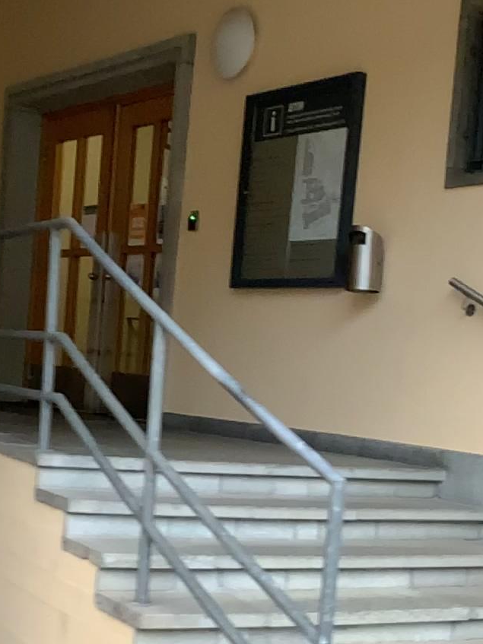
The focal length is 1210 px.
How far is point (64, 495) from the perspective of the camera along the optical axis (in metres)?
4.78

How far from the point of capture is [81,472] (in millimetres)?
4832

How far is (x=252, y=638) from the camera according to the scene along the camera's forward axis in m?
3.96

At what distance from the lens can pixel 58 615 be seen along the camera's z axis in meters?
4.25

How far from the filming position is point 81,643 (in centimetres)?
412
